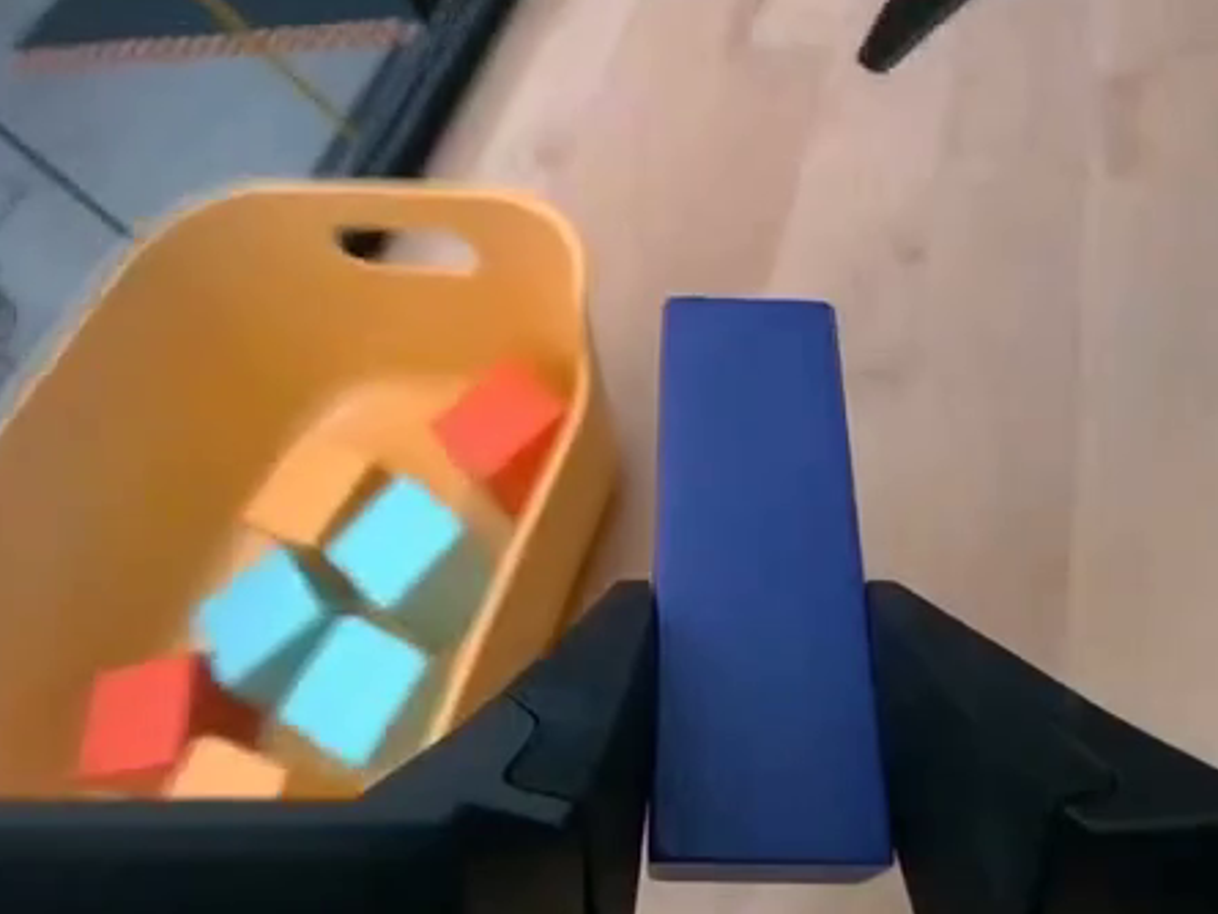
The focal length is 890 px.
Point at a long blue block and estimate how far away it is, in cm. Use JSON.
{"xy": [770, 814], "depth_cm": 8.9}
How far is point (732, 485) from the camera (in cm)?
10.9
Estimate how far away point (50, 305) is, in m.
2.029
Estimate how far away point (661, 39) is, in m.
0.374
